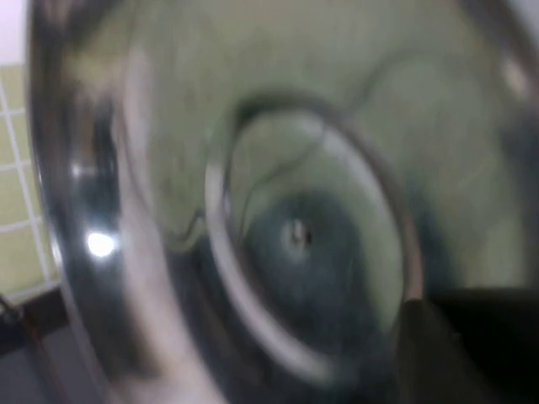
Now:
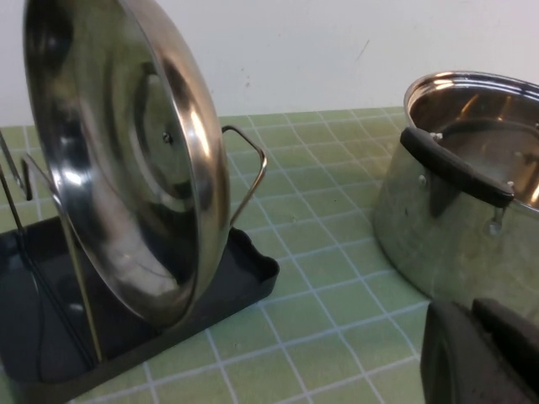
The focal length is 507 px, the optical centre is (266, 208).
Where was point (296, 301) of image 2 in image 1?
hidden
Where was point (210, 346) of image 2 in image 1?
out of view
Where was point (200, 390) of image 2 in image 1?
out of view
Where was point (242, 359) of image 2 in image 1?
out of view
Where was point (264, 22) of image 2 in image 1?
out of view
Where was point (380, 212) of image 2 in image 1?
out of view
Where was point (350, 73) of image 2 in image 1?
out of view
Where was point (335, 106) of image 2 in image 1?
out of view
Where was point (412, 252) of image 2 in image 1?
out of view
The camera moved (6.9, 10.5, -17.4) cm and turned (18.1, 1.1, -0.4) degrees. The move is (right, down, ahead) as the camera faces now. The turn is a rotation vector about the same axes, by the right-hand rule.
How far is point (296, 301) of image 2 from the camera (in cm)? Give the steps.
Same point in image 1: hidden, so can't triangulate
Estimated depth ≈ 43.6 cm
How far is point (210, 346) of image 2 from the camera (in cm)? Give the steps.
Same point in image 1: out of view, so can't triangulate
Estimated depth ≈ 38.7 cm
